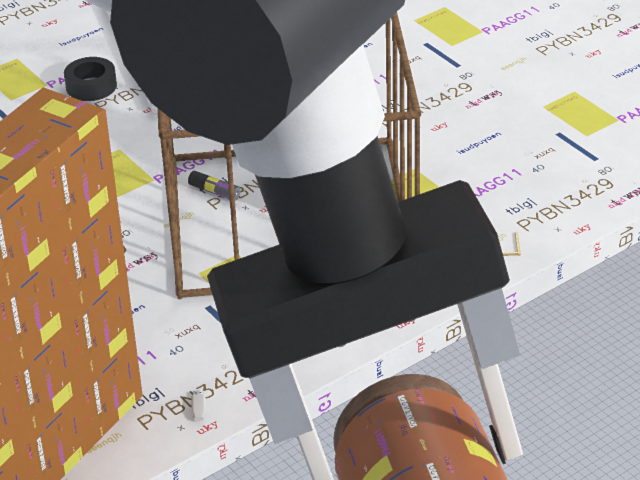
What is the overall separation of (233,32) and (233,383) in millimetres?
801

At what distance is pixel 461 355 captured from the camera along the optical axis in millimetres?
2805

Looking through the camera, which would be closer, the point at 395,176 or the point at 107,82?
the point at 395,176

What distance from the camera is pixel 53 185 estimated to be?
1.279m

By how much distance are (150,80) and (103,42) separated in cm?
115.2

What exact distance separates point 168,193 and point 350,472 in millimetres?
615

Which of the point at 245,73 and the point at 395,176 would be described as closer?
the point at 245,73

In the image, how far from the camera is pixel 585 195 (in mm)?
1670

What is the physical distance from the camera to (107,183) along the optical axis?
133.8cm

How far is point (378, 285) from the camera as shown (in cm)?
82.0

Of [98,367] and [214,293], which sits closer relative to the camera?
[214,293]

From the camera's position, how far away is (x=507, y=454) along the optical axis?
91.4 cm

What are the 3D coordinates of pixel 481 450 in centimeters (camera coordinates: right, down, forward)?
(8.0, 10.5, 90.9)

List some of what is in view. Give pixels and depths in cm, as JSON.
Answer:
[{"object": "battery", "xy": [212, 184], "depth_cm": 168.0}]

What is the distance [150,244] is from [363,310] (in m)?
0.828

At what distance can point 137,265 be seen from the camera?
5.294 ft

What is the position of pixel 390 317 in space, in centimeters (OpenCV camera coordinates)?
(3.2, 3.5, 83.1)

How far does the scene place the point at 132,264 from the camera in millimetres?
1615
